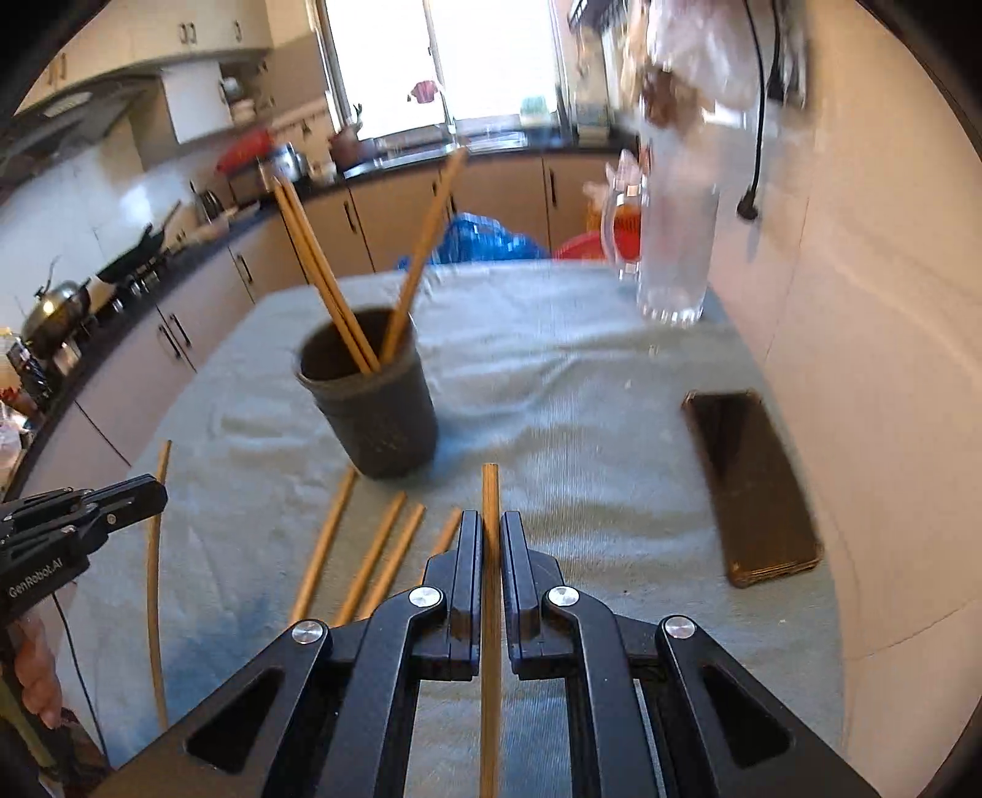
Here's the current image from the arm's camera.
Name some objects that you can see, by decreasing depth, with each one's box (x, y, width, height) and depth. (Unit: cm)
- black kettle: [190, 182, 35, 42], 121.0 cm
- clear plastic bag: [582, 150, 60, 65], 84.5 cm
- blue plastic bag: [396, 213, 154, 57], 80.3 cm
- black power plug: [736, 188, 23, 34], 39.2 cm
- clear glass mug: [601, 177, 118, 150], 28.8 cm
- dark gray cup: [295, 308, 143, 170], 23.1 cm
- black smartphone: [682, 390, 141, 197], 19.8 cm

